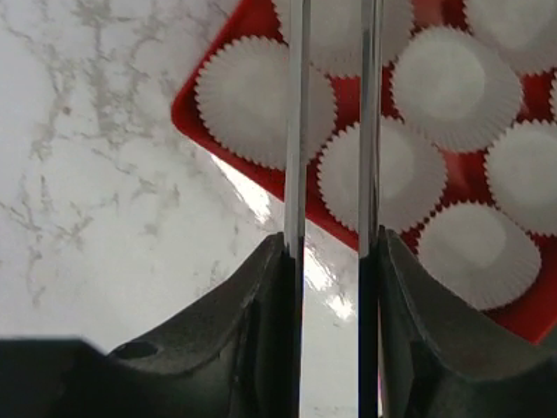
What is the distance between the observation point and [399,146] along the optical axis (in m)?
0.313

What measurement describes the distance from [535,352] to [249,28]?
26.6 centimetres

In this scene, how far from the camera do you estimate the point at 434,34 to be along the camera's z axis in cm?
29.2

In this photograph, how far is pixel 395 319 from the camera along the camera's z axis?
0.326 ft

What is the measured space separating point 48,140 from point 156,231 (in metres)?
0.087

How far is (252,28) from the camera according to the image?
30.4 cm

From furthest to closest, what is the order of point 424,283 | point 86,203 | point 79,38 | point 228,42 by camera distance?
point 86,203
point 79,38
point 228,42
point 424,283

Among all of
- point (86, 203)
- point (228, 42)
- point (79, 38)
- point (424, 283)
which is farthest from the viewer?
point (86, 203)

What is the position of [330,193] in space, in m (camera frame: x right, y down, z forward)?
(0.031, -0.009, 0.322)

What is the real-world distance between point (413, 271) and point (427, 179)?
21.9cm

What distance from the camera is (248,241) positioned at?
1.209 ft

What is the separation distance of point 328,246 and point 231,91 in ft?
0.406

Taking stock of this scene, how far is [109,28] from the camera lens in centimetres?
33.2

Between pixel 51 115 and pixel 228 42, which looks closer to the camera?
pixel 228 42

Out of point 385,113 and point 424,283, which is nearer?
point 424,283

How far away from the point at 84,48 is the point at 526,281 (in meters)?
0.307

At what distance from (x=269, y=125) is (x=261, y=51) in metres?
0.042

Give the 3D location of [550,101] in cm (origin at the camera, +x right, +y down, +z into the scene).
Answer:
(16.1, -6.3, 30.6)

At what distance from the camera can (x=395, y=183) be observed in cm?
32.0

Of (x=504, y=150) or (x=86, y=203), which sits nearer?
(x=504, y=150)

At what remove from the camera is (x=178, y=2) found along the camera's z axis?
325mm

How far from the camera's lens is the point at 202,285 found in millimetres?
380

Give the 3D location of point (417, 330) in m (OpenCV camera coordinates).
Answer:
(0.021, 0.018, 0.082)
